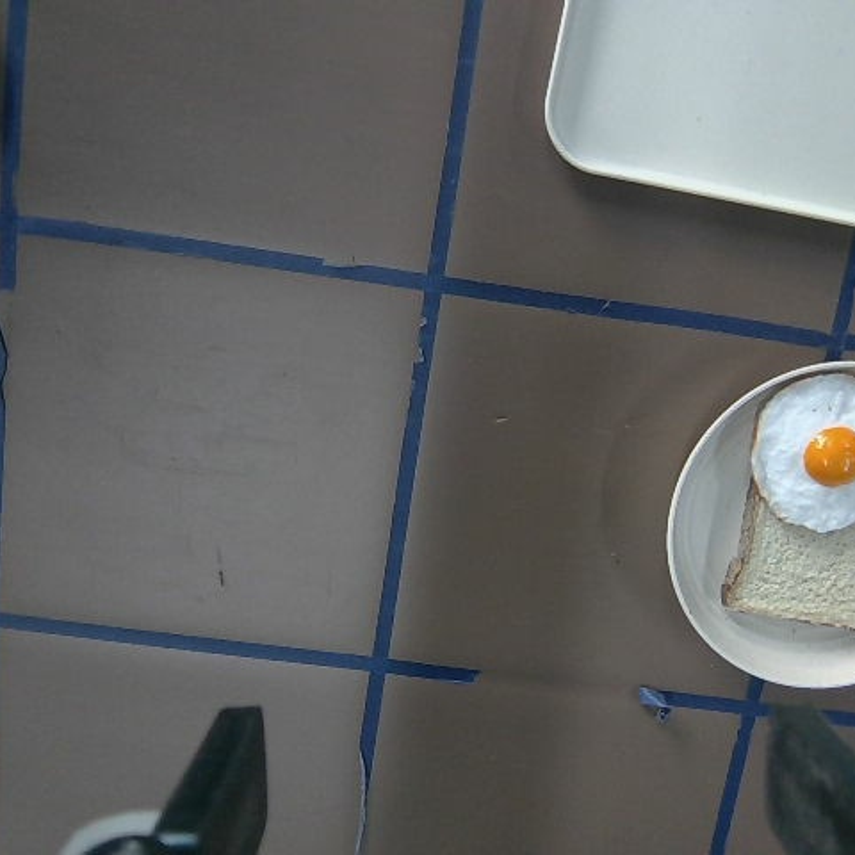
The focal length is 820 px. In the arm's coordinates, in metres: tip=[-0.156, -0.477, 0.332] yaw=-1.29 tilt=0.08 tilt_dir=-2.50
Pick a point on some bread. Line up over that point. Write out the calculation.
Bread: at (845, 578)
Going straight down, the gripper lands at: (449, 424)
Offset right in the image ≈ 0.236 m
Offset up in the image ≈ -0.094 m
Image right, in the arm's axes = (cos(yaw), sin(yaw)) = (cos(-1.29), sin(-1.29)) = (0.277, -0.961)
Image up, in the arm's axes = (-sin(yaw), cos(yaw)) = (0.961, 0.277)
Move = offset right × image right + offset up × image up = 0.236 × (0.277, -0.961) + (-0.094) × (0.961, 0.277) = (-0.025, -0.253) m
Target = tip + move = (-0.156, -0.477) + (-0.025, -0.253) = (-0.181, -0.730) m
Distance to move = √((-0.025)² + (-0.253)²) = 0.254 m
Lined up already (within 0.02 m)? 0.254 ≥ 0.02, so no
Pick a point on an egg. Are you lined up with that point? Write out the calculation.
Egg: at (829, 444)
Going straight down, the gripper lands at: (449, 424)
Offset right in the image ≈ 0.213 m
Offset up in the image ≈ -0.008 m
Image right, in the arm's axes = (cos(yaw), sin(yaw)) = (cos(-1.29), sin(-1.29)) = (0.277, -0.961)
Image up, in the arm's axes = (-sin(yaw), cos(yaw)) = (0.961, 0.277)
Move = offset right × image right + offset up × image up = 0.213 × (0.277, -0.961) + (-0.008) × (0.961, 0.277) = (0.051, -0.207) m
Target = tip + move = (-0.156, -0.477) + (0.051, -0.207) = (-0.105, -0.684) m
Distance to move = √(0.051² + (-0.207)²) = 0.213 m
Lined up (within 0.02 m)? 0.213 ≥ 0.02, so no
